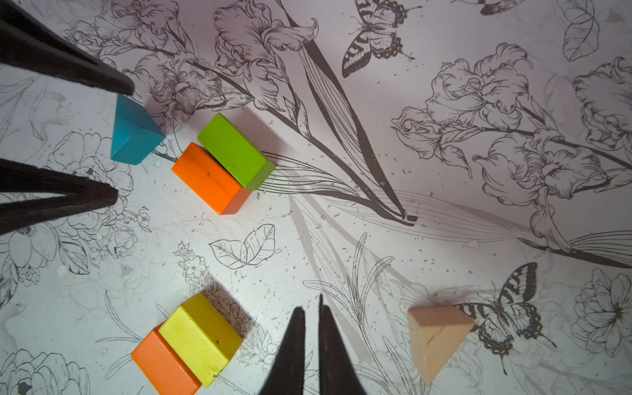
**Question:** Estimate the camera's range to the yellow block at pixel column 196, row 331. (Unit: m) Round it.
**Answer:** 0.18 m

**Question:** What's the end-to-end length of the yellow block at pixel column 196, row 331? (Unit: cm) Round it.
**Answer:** 6 cm

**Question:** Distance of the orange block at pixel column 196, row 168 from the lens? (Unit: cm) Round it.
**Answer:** 19 cm

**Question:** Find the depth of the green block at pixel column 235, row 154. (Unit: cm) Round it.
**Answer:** 19 cm

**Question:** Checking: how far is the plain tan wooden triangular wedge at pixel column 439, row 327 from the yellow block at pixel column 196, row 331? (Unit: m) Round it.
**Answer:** 0.19 m

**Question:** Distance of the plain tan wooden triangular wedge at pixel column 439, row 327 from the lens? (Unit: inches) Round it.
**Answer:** 7 in

